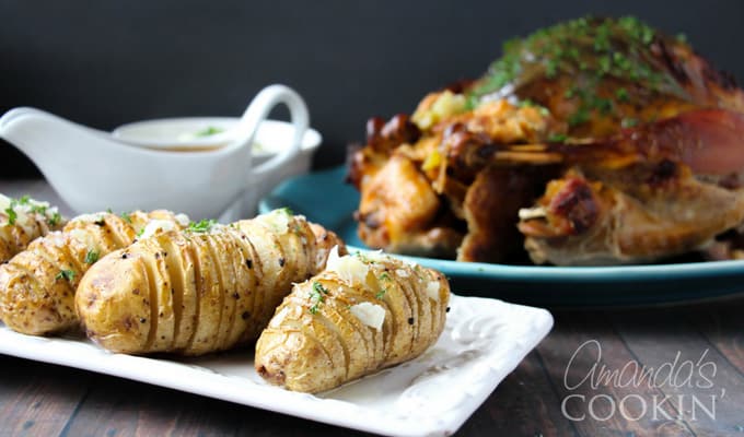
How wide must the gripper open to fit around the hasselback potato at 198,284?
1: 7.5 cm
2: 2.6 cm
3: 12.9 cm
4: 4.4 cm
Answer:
4
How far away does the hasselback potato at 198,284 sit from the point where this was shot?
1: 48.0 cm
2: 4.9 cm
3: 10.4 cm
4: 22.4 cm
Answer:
1
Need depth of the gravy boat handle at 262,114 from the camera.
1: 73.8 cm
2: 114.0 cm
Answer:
1
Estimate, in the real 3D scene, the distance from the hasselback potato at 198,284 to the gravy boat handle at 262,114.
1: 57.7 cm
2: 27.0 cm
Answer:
2
